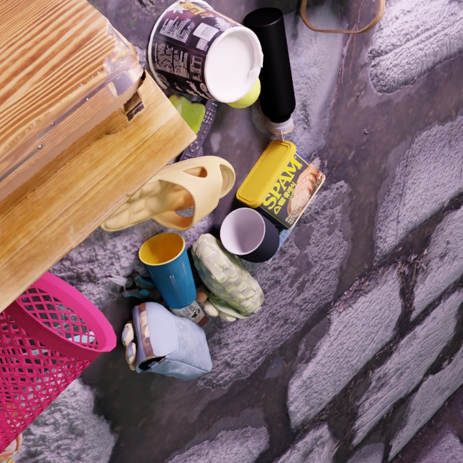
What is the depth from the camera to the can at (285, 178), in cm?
108.9
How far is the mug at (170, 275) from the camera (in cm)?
100.3
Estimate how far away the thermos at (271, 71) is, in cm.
98.3
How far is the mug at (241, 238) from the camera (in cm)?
106.5
